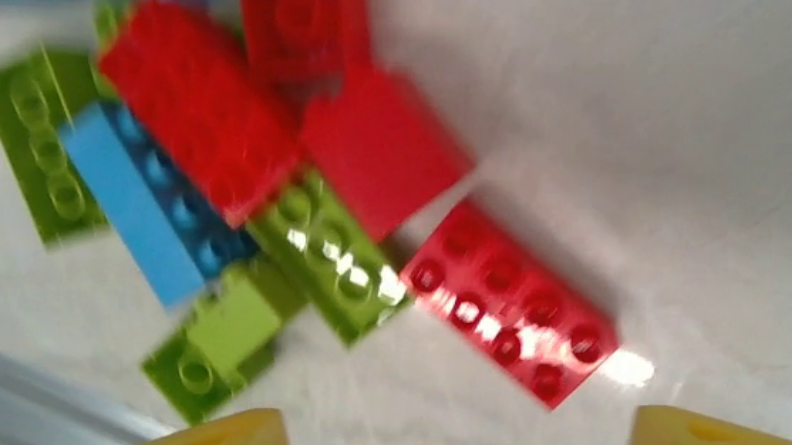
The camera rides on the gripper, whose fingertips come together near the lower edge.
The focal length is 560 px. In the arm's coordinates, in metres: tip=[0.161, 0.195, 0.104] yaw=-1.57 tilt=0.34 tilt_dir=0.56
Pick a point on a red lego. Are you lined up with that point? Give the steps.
Red lego: at (472, 273)
Where the gripper would land: (503, 300)
Offset right in the picture ≈ -0.009 m
Offset up in the picture ≈ 0.008 m
Picture right, in the arm's axes = (cos(yaw), sin(yaw)) = (cos(-1.57), sin(-1.57)) = (0.001, -1.000)
Picture up, in the arm's axes = (-sin(yaw), cos(yaw)) = (1.000, 0.001)
Move = offset right · picture right + offset up · picture up = -0.009 · (0.001, -1.000) + 0.008 · (1.000, 0.001) = (0.008, 0.009) m
Target = tip + move = (0.161, 0.195) + (0.008, 0.009) = (0.169, 0.204) m
Distance to move = √(0.008² + 0.009²) = 0.012 m
Lined up (within 0.02 m)? 0.012 < 0.02, so yes
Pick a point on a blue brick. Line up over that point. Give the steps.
Blue brick: at (178, 240)
Where the gripper would land: (503, 300)
Offset right in the picture ≈ -0.099 m
Offset up in the picture ≈ 0.018 m
Picture right, in the arm's axes = (cos(yaw), sin(yaw)) = (cos(-1.57), sin(-1.57)) = (0.001, -1.000)
Picture up, in the arm's axes = (-sin(yaw), cos(yaw)) = (1.000, 0.001)
Move = offset right · picture right + offset up · picture up = -0.099 · (0.001, -1.000) + 0.018 · (1.000, 0.001) = (0.018, 0.099) m
Target = tip + move = (0.161, 0.195) + (0.018, 0.099) = (0.179, 0.294) m
Distance to move = √(0.018² + 0.099²) = 0.101 m
Lined up to begin with (within 0.02 m)? 0.101 ≥ 0.02, so no
